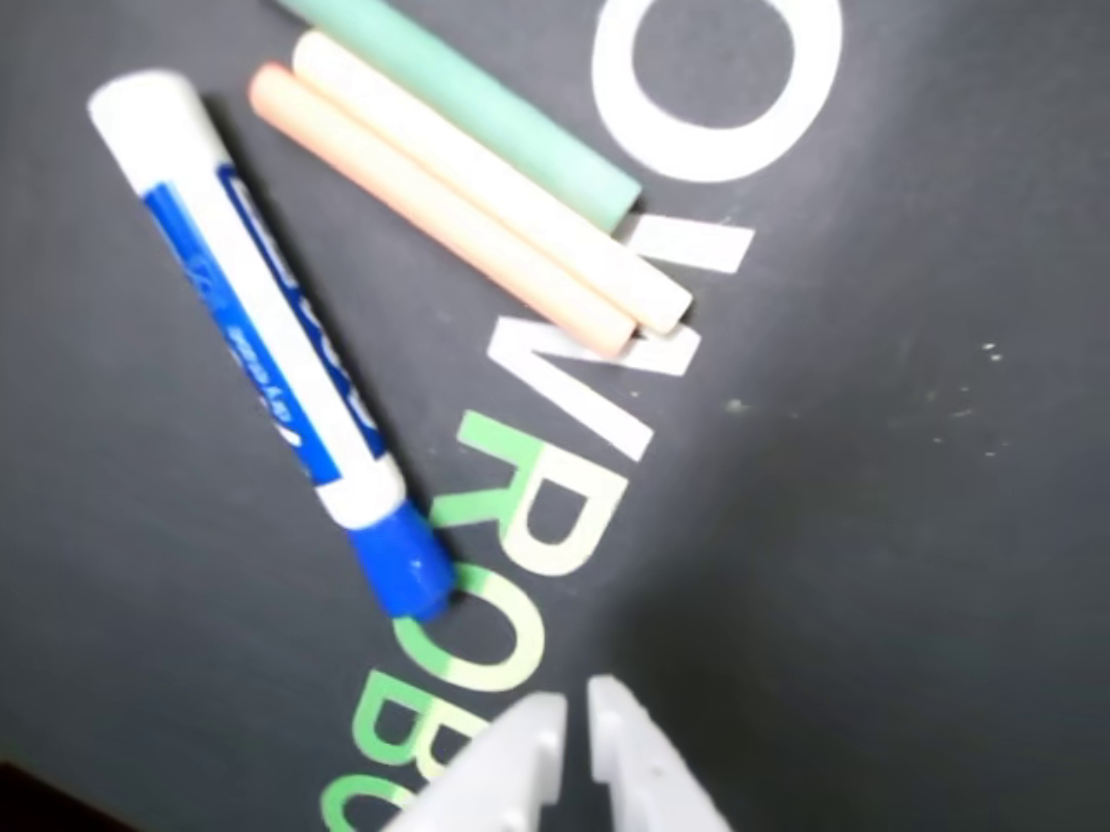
How long is the blue marker from one end to the other (millimeters)? A rough figure will do.
My estimate is 118mm.
Please work out how wide the blue marker is. Use millimeters. A rough figure will do.
I'd put it at 17mm.
How far is the blue marker from me, looking through this camera (millimeters)? A rough figure will do.
Maybe 116mm.
